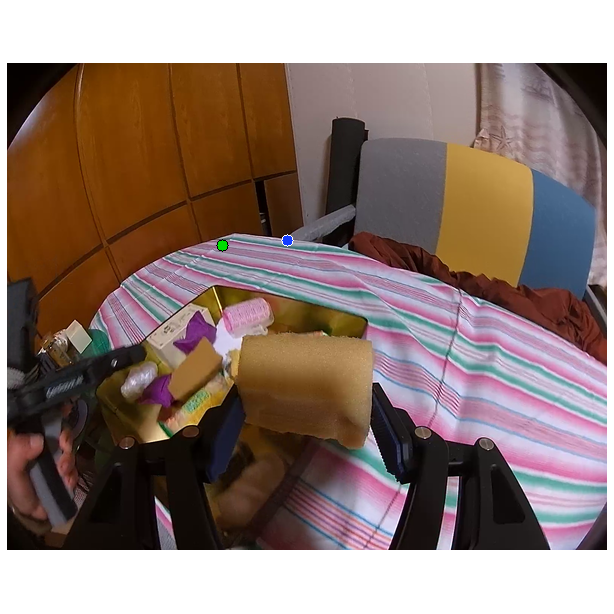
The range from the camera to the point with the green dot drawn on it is 66.5 cm.
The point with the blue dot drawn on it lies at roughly 58.9 cm from the camera.
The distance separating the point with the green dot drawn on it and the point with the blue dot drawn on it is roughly 22.8 cm.
